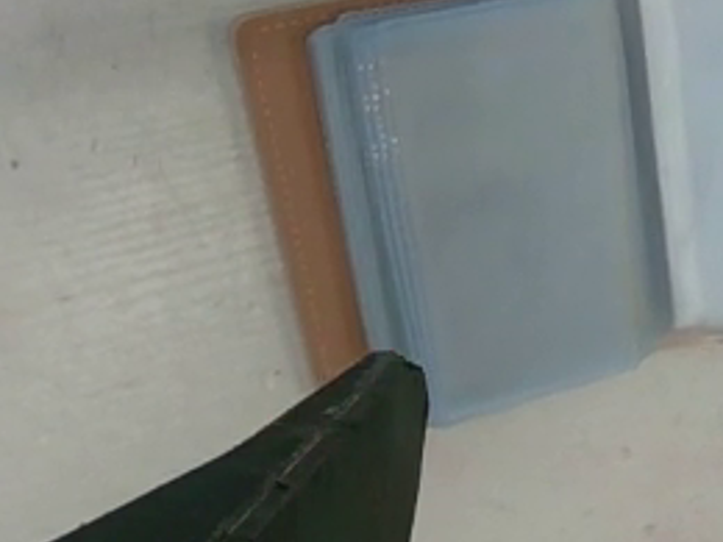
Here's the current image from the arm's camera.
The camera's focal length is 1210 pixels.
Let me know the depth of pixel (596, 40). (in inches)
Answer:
About 10.2 inches.
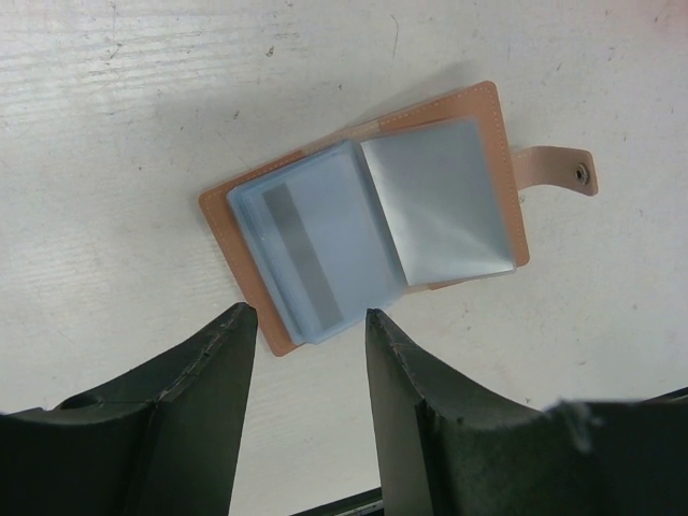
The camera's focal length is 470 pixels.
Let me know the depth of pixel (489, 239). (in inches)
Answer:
About 9.9 inches.
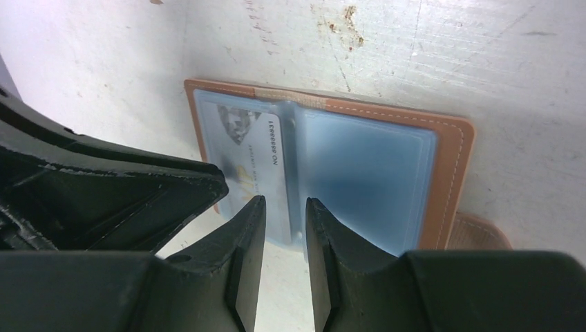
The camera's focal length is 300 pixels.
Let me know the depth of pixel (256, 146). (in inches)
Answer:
About 6.4 inches.
